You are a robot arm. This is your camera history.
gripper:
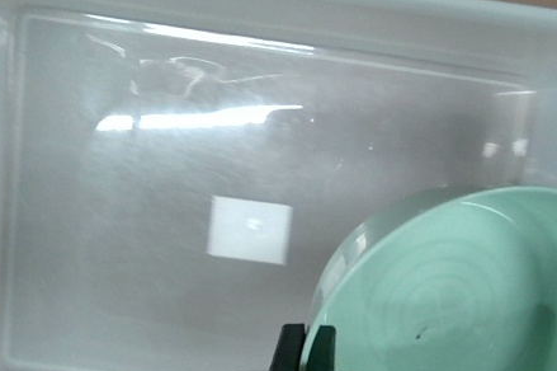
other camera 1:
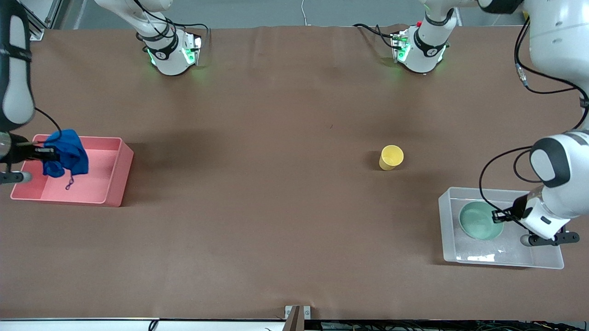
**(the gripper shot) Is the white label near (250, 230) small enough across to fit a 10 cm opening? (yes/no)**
yes

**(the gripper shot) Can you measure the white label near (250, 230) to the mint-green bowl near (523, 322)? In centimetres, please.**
16.2 cm

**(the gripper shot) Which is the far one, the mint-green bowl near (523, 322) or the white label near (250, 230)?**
the white label

